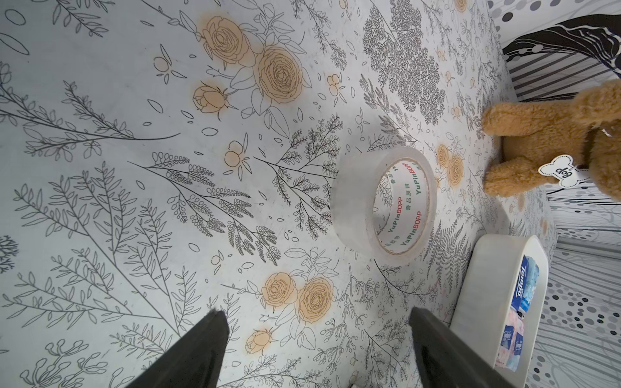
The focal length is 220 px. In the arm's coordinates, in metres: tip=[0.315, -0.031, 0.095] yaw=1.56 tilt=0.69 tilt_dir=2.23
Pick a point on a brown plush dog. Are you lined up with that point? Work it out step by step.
Brown plush dog: at (554, 134)
Where the gripper would land if lowered straight down: (253, 259)
Offset right in the image ~ 0.394 m
Offset up in the image ~ 0.116 m
Image right, in the arm's axes = (cos(yaw), sin(yaw)) = (cos(1.56), sin(1.56)) = (0.011, 1.000)
Image up, in the arm's axes = (-sin(yaw), cos(yaw)) = (-1.000, 0.011)
Move = offset right * image right + offset up * image up = 0.394 * (0.011, 1.000) + 0.116 * (-1.000, 0.011) = (-0.112, 0.395) m
New position = tip + move = (0.315, -0.031) + (-0.112, 0.395) = (0.203, 0.364) m
Length of the move = sqrt((-0.112)**2 + 0.395**2) = 0.411 m
Lined up (within 0.02 m)? 0.411 >= 0.02, so no
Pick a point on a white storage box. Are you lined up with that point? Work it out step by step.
White storage box: at (486, 285)
Where the gripper would land if lowered straight down: (253, 259)
Offset right in the image ~ 0.331 m
Offset up in the image ~ -0.087 m
Image right, in the arm's axes = (cos(yaw), sin(yaw)) = (cos(1.56), sin(1.56)) = (0.011, 1.000)
Image up, in the arm's axes = (-sin(yaw), cos(yaw)) = (-1.000, 0.011)
Move = offset right * image right + offset up * image up = 0.331 * (0.011, 1.000) + (-0.087) * (-1.000, 0.011) = (0.091, 0.330) m
New position = tip + move = (0.315, -0.031) + (0.091, 0.330) = (0.406, 0.299) m
Length of the move = sqrt(0.091**2 + 0.330**2) = 0.342 m
Lined up (within 0.02 m)? 0.342 >= 0.02, so no
